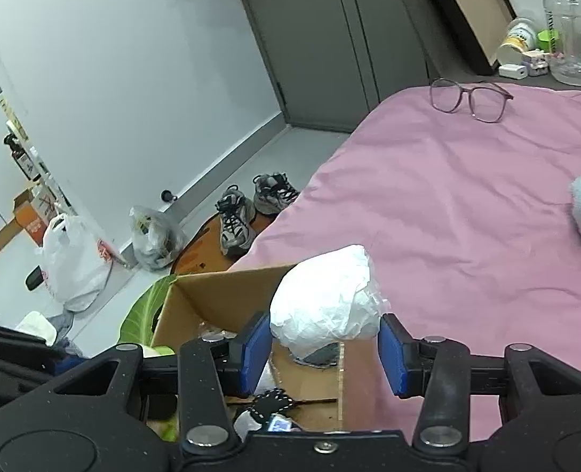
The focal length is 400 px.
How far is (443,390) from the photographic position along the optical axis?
0.231ft

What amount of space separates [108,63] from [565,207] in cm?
126.6

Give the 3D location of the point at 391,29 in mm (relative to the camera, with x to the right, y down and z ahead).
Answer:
(307, -653, 1107)

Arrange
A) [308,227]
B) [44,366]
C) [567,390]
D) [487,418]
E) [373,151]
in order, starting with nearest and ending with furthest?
[567,390] → [44,366] → [487,418] → [308,227] → [373,151]

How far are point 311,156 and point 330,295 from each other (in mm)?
1408

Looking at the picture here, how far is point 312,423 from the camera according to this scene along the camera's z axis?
29.4 cm

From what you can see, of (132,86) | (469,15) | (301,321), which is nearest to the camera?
(301,321)

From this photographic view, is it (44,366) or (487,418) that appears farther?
(487,418)

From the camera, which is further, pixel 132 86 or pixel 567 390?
pixel 132 86

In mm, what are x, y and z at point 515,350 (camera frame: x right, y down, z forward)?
(55, 29, 84)

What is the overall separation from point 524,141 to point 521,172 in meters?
0.06

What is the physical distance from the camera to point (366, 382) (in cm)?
26.3

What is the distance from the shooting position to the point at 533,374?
7.6 centimetres

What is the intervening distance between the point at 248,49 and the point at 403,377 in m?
1.61

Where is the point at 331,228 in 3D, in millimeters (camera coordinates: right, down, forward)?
(46, -9, 451)

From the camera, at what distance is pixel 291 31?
1.36 m

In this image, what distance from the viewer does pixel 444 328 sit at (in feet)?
1.03

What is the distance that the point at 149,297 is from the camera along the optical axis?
1.19 metres

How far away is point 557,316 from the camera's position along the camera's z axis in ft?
0.90

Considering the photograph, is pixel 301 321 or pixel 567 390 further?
pixel 301 321

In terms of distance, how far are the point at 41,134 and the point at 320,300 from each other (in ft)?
3.98

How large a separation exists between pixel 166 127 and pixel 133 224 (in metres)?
0.38

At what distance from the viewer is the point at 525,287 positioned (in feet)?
1.01
